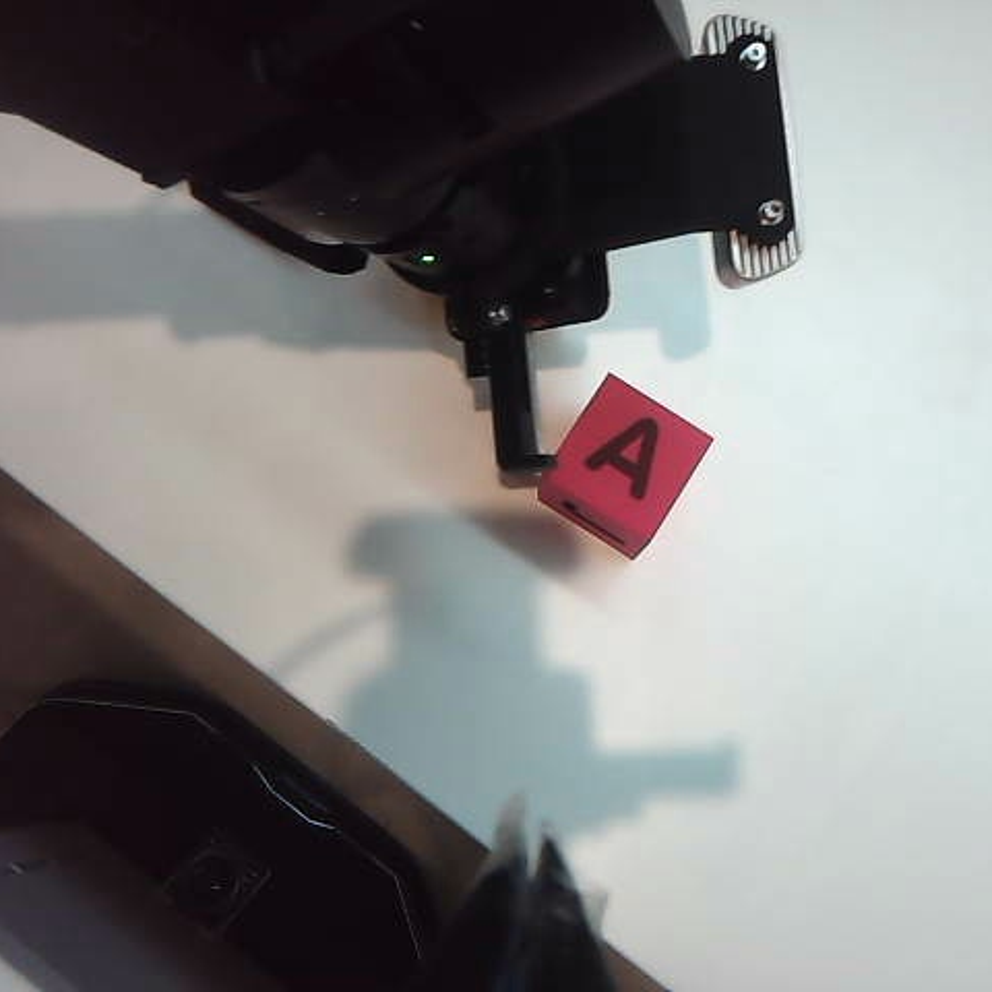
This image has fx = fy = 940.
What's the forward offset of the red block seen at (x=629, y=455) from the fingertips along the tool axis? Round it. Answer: 0.26 meters
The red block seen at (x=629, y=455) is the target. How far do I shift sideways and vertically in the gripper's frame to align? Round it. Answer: right: 0.01 meters, down: 0.10 meters
